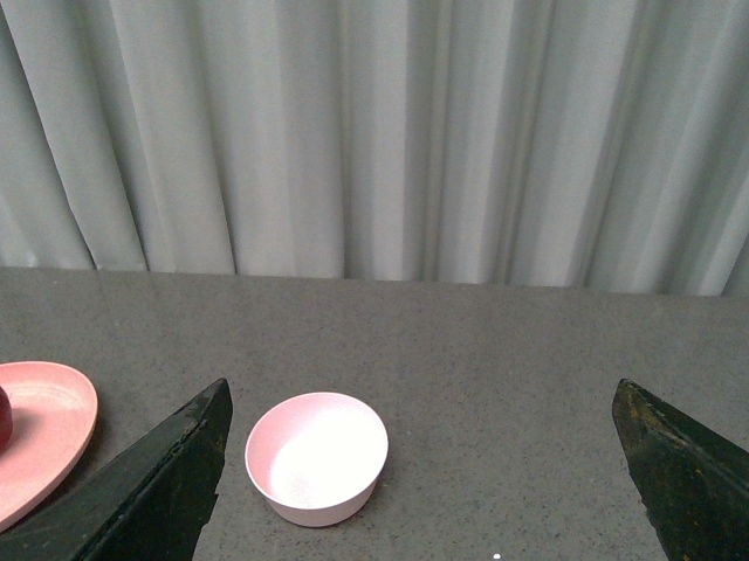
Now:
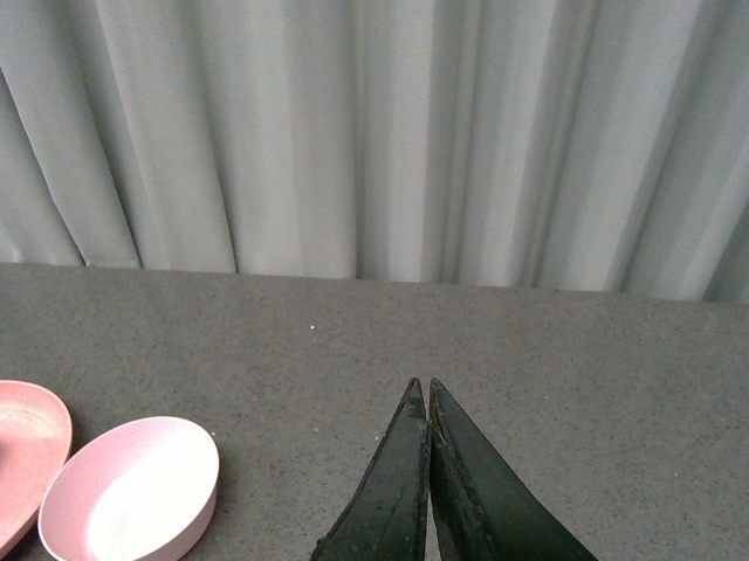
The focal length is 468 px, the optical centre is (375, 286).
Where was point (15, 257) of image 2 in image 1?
[31, 262]
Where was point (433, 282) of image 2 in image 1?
[414, 280]
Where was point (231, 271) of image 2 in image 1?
[230, 273]
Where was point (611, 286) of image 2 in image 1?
[572, 282]
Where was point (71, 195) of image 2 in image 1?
[87, 204]
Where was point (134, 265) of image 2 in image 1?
[141, 268]
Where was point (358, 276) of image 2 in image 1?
[346, 276]
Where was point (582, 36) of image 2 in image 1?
[535, 64]
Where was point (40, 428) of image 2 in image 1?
[66, 402]
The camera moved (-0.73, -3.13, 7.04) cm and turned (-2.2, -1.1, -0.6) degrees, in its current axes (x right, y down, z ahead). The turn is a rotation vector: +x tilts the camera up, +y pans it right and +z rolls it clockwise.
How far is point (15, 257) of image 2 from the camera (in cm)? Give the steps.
Match in image 1: (31, 262)
Lens distortion: small
Without the rotation = (31, 262) rotated by (2.2, 1.1, 0.6) degrees = (44, 241)
Parallax in x = 44 - 15 = 29 px
Pixels from centre = 44 - 375 = -331 px
Depth = (focal length * move right - pixels from centre * move ahead) / parallax = (468 * (-0.73) - (-331) * 7.04) / 29 = (-341.64 - (-2330.24)) / 29 = 1988.6 / 29 = 68.6 cm
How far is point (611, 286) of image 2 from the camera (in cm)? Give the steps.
Match in image 1: (572, 282)
Lens distortion: small
Without the rotation = (572, 282) rotated by (2.2, 1.1, 0.6) degrees = (583, 266)
Parallax in x = 583 - 611 = -28 px
Pixels from centre = 583 - 375 = 208 px
Depth = (focal length * move right - pixels from centre * move ahead) / parallax = (468 * (-0.73) - 208 * 7.04) / (-28) = (-341.64 - 1464.32) / (-28) = -1805.96 / (-28) = 64.5 cm
